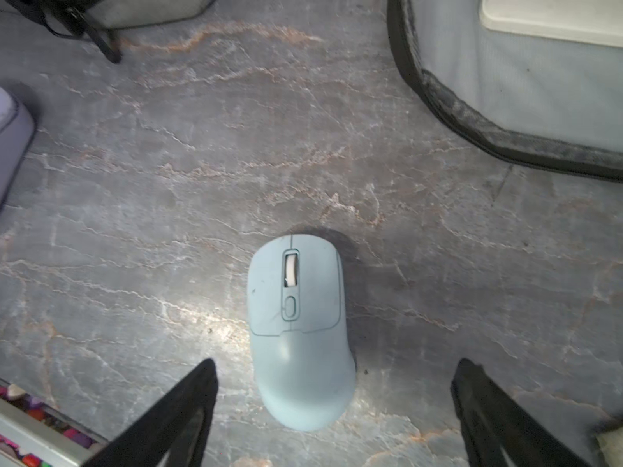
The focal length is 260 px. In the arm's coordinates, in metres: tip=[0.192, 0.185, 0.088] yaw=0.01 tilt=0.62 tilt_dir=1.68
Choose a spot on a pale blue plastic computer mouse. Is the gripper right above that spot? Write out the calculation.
Pale blue plastic computer mouse: at (298, 334)
Where the gripper would land: (337, 345)
Offset right in the picture ≈ -0.021 m
Offset up in the picture ≈ 0.005 m
Picture right, in the arm's axes = (cos(yaw), sin(yaw)) = (cos(0.01), sin(0.01)) = (1.000, 0.010)
Picture up, in the arm's axes = (-sin(yaw), cos(yaw)) = (-0.010, 1.000)
Move = offset right * picture right + offset up * picture up = -0.021 * (1.000, 0.010) + 0.005 * (-0.010, 1.000) = (-0.021, 0.005) m
Target = tip + move = (0.192, 0.185) + (-0.021, 0.005) = (0.171, 0.190) m
Distance to move = sqrt((-0.021)^2 + 0.005^2) = 0.022 m
Lined up (within 0.02 m)? 0.022 >= 0.02, so no
